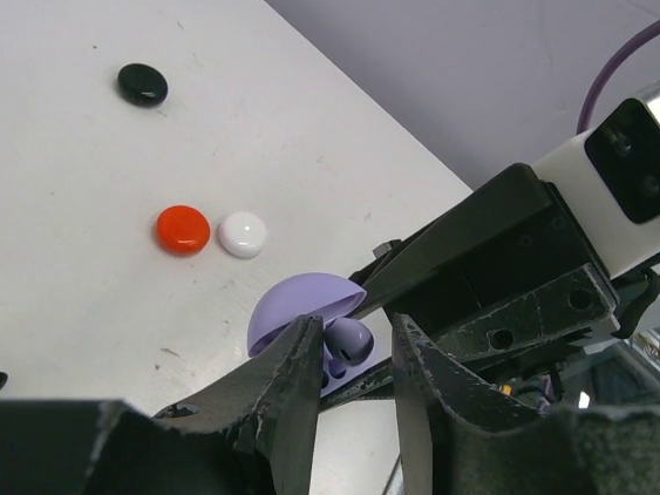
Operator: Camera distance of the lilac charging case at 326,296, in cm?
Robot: It's 15.7 centimetres away.
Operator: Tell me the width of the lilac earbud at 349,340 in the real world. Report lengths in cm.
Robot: Just about 1.8 centimetres.
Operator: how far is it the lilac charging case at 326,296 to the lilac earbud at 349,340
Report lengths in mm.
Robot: I'd say 20 millimetres.
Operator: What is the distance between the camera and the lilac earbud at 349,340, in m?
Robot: The depth is 0.165 metres.
